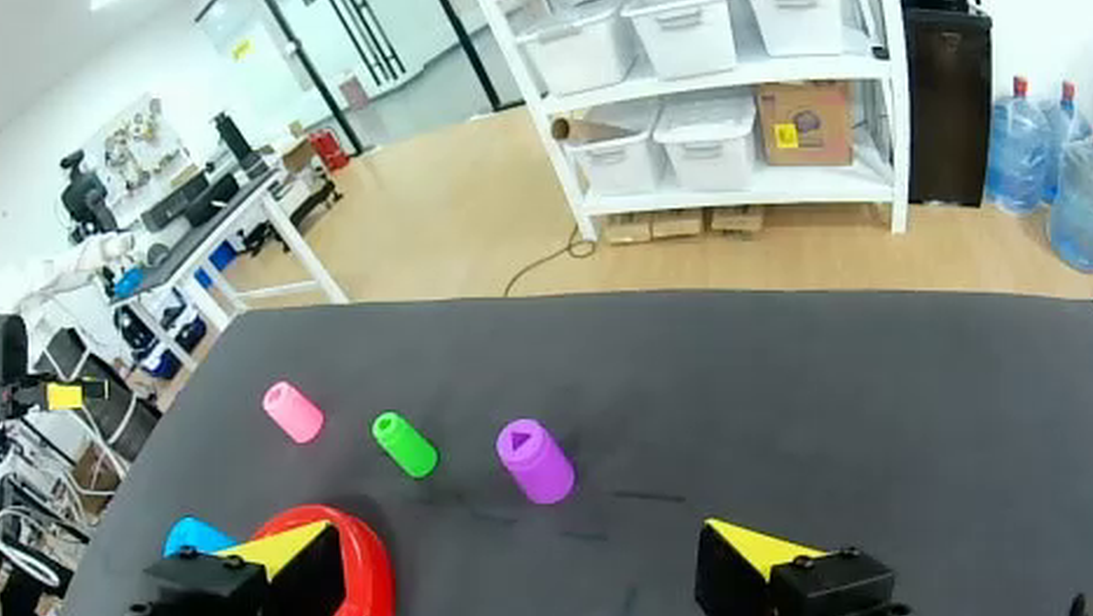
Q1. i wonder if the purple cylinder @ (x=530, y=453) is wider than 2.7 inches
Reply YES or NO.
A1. NO

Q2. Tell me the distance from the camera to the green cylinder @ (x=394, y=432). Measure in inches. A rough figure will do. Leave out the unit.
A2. 14

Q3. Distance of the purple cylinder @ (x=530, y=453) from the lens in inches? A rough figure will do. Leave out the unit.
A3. 11

